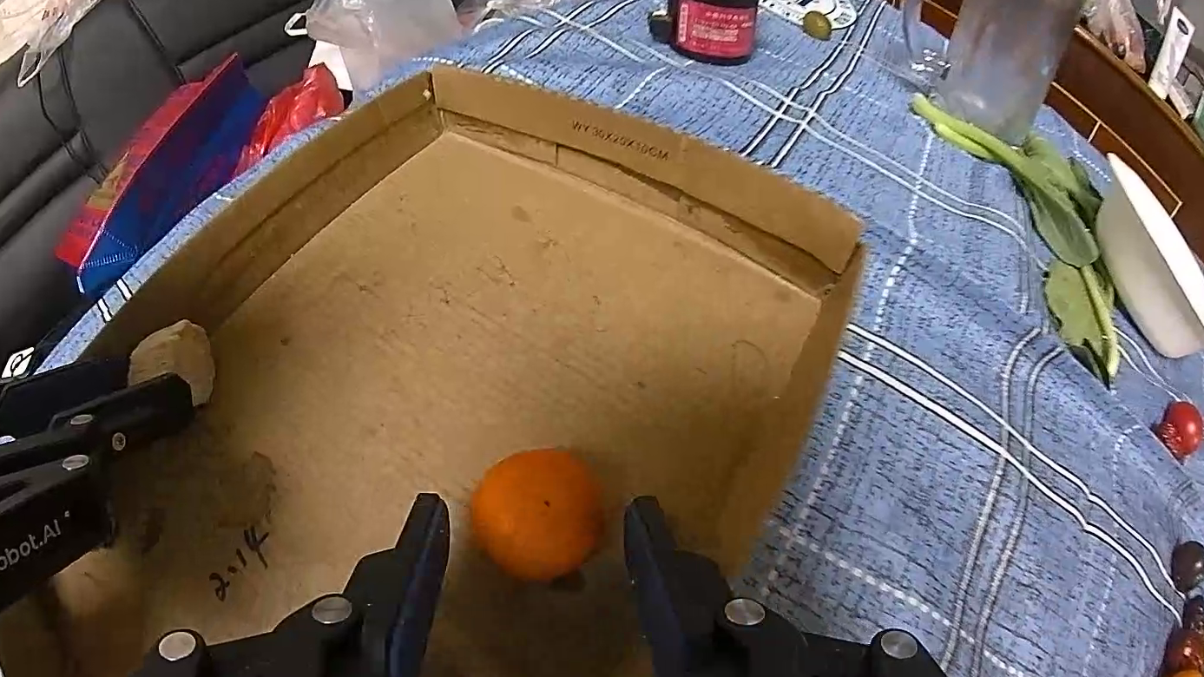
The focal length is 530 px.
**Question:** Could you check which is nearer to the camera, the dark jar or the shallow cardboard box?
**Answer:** shallow cardboard box

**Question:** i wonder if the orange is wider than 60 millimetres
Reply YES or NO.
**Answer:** NO

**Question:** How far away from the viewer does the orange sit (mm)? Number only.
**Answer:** 122

